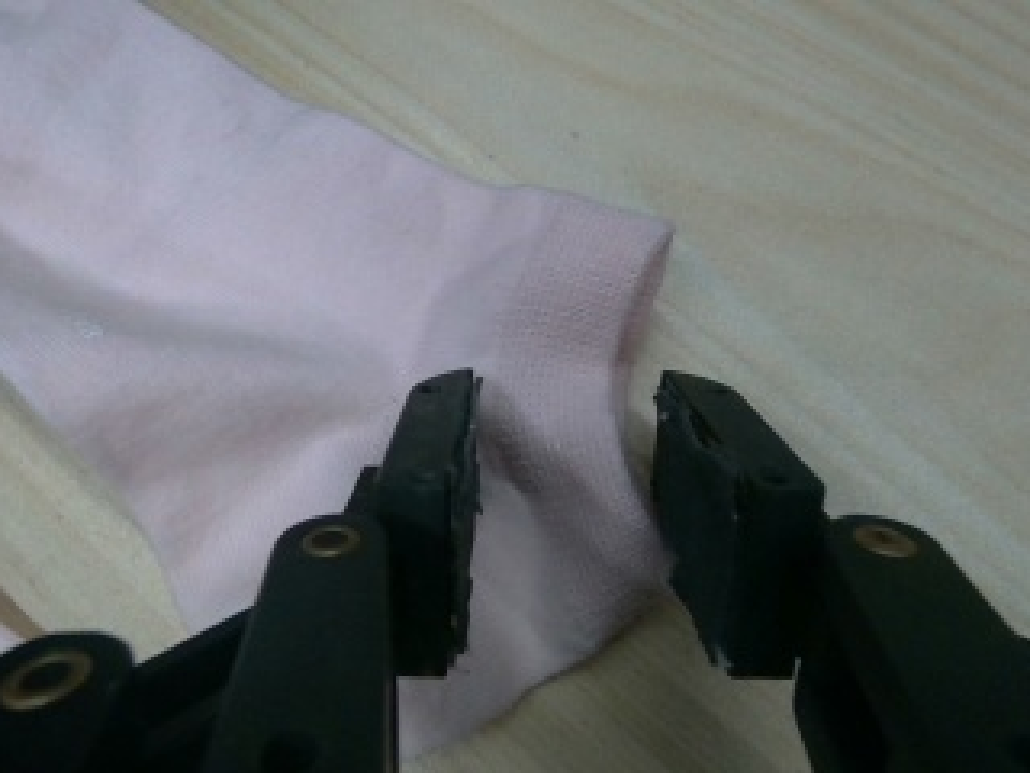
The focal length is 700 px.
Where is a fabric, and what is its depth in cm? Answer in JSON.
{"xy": [207, 265], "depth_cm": 12.4}
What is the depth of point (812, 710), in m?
0.068
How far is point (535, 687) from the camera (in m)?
0.106
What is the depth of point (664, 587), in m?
0.108
